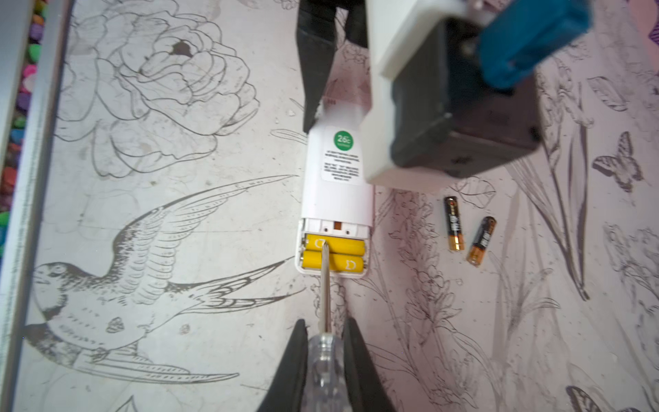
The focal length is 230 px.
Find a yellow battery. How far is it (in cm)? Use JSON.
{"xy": [348, 246], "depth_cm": 16.3}
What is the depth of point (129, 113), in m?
0.164
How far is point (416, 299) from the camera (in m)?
0.183
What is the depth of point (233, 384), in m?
0.144
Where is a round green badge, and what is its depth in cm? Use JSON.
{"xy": [344, 140], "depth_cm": 17.6}
